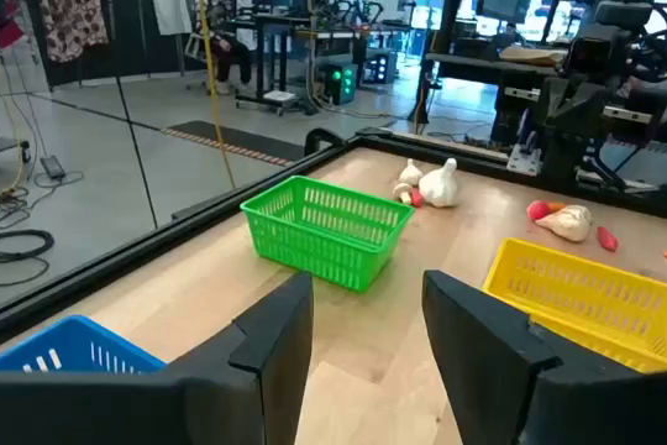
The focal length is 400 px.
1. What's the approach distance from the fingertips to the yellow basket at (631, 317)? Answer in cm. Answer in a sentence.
To be level with the yellow basket at (631, 317), the gripper must still advance 20.5 cm.
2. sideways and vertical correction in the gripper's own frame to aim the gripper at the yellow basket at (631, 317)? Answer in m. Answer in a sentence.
The in-plane displacement from the gripper axis to the yellow basket at (631, 317) amounts to 0.253 m right and 0.139 m down.
